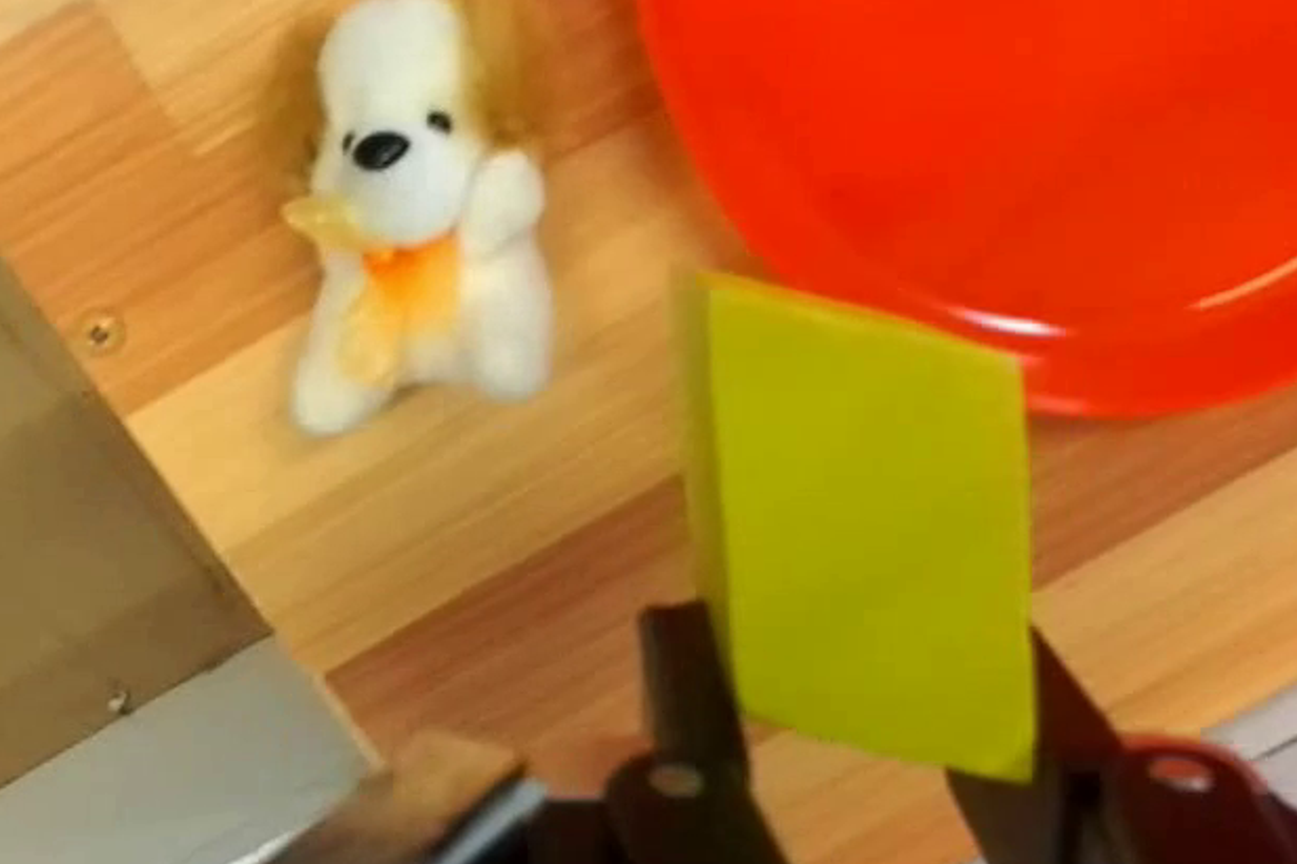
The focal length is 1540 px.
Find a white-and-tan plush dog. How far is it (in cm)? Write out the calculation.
Pixel: (419, 236)
Opposite edges: (286, 213), (543, 210)
Span in pixels = √((543 − 286)² + (213 − 210)²) = 257 px
True span ≈ 3.7 cm
Depth = focal length × true span / span in pixels = 1540 × 3.7 / 257 = 22.2 cm
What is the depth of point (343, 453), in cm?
27.1
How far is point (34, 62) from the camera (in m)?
0.243
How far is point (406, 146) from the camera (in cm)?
21.8
